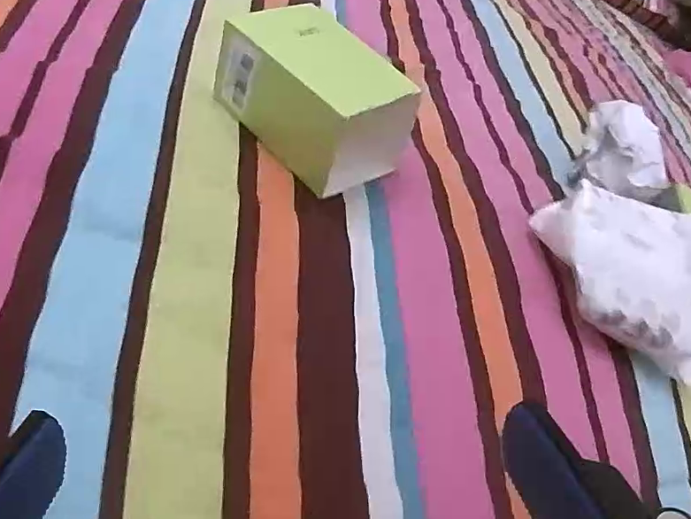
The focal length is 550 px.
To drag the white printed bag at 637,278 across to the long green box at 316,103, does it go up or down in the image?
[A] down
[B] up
B

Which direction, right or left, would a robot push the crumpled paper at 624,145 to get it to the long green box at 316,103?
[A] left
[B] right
A

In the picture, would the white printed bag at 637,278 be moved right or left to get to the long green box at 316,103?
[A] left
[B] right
A

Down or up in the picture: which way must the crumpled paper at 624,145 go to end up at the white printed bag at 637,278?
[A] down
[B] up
A

